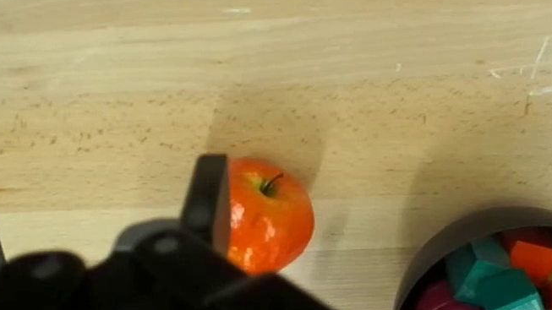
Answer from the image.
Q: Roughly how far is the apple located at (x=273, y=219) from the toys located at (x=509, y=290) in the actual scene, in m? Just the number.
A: 0.161
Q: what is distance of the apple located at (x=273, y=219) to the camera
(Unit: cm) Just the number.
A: 38.0
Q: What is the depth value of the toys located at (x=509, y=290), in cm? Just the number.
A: 39.6
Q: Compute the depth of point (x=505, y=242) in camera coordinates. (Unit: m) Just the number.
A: 0.424
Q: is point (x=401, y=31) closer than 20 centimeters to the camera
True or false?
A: false
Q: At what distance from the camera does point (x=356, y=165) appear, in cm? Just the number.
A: 42.6
